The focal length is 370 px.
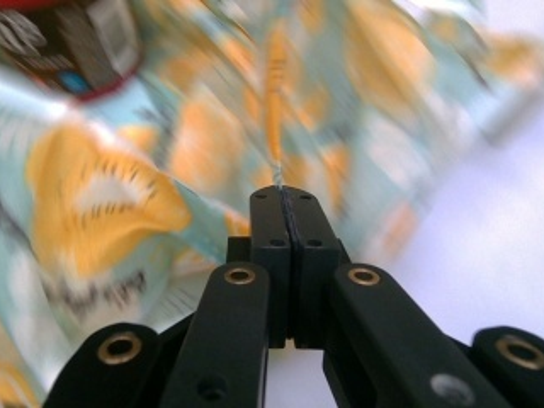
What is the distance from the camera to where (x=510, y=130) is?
0.175 meters

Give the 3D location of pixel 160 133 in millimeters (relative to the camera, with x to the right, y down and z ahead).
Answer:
(-54, -34, 176)

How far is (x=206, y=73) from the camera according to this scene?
0.182 metres

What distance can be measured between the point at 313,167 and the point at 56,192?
0.346 feet

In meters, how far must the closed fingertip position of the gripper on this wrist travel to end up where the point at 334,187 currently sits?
0.052

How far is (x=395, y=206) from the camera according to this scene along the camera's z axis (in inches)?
5.88

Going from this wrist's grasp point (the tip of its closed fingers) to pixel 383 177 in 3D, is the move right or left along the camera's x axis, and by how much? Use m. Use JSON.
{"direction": "right", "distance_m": 0.043}

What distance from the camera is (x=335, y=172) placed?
160mm

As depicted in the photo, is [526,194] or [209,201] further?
[526,194]

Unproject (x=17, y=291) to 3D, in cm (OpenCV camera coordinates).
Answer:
(-8.9, 3.1, 12.2)

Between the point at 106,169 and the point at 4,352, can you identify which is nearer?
the point at 4,352

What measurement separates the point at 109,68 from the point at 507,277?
203 millimetres

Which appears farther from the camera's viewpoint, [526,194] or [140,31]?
[140,31]

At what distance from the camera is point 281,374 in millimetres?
135

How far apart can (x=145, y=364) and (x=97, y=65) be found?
0.164 m

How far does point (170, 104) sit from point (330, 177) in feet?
0.286

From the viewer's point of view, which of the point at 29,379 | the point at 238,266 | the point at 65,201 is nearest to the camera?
the point at 238,266

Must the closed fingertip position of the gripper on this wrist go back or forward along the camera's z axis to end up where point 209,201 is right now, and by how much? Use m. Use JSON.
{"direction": "forward", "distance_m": 0.035}

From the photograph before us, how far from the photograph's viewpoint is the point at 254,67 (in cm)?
17.8

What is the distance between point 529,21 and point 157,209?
0.780 ft

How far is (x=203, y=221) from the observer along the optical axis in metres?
0.140

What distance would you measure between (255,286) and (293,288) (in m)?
0.016

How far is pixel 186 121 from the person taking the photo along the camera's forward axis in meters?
0.171

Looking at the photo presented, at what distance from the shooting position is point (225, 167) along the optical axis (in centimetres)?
16.3

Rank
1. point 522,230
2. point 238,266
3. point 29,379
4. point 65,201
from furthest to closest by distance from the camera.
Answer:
1. point 522,230
2. point 65,201
3. point 29,379
4. point 238,266

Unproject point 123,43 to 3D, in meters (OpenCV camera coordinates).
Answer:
(-0.074, -0.080, 0.179)

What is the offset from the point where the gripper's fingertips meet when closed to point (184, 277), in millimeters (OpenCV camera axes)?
(-35, 22, 27)
